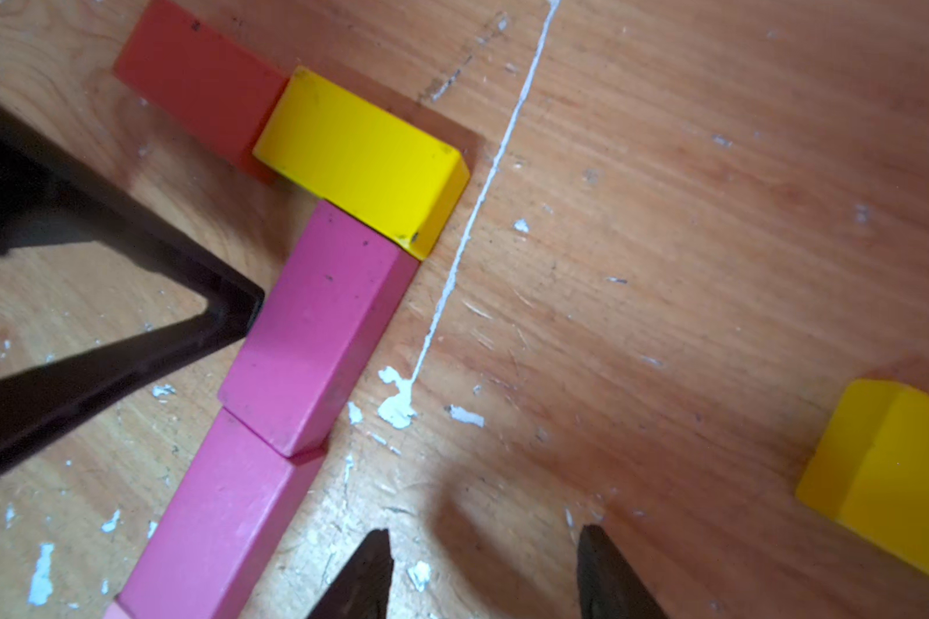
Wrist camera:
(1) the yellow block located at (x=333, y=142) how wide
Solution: 2.8 centimeters wide.
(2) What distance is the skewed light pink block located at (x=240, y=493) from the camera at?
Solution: Maybe 10.9 centimeters.
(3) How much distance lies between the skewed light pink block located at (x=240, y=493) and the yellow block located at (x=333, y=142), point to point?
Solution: About 9.6 centimeters.
